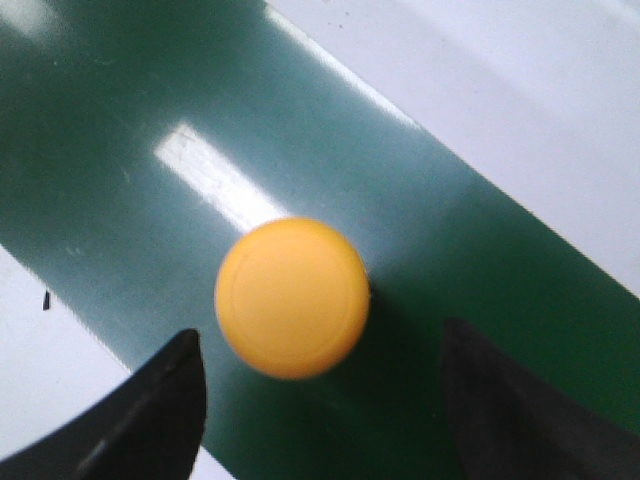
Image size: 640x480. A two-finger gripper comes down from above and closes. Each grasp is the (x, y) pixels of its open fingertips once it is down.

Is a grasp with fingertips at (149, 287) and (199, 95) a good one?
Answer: No

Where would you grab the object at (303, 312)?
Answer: [[286, 405], [315, 194]]

